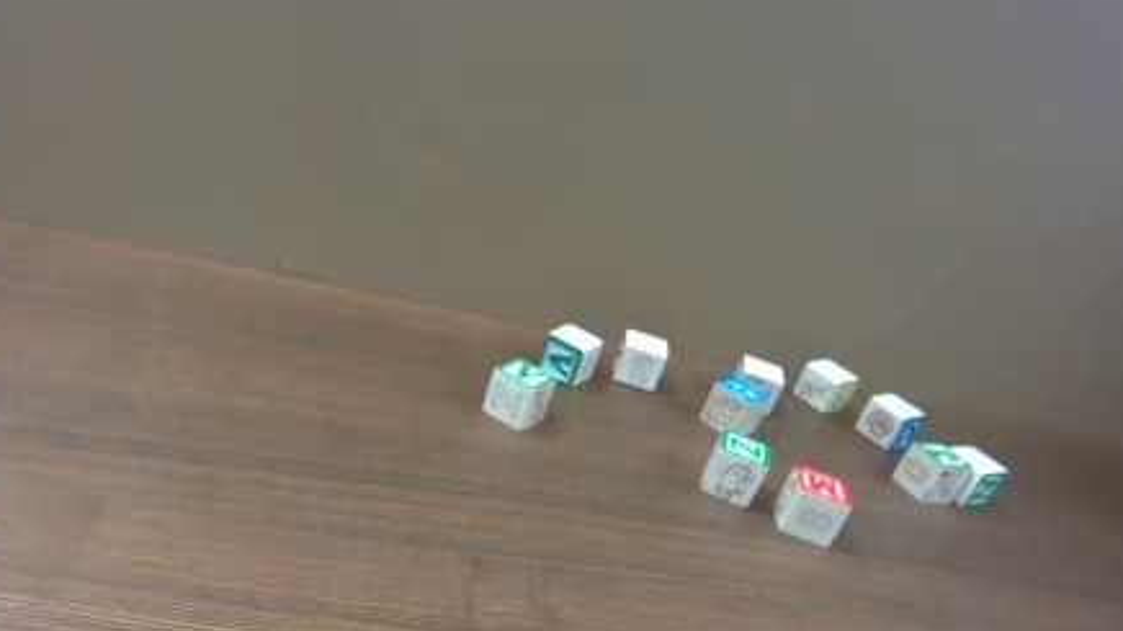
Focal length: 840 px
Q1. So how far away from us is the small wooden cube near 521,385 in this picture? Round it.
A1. 50 cm.

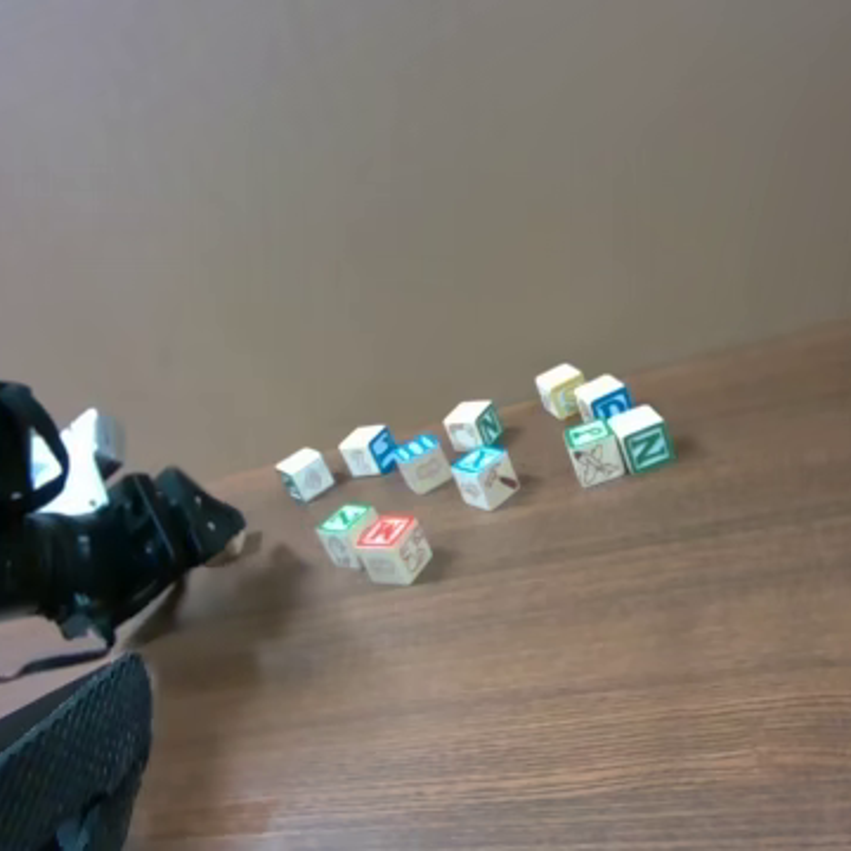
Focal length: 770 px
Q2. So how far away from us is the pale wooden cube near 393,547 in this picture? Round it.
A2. 45 cm.

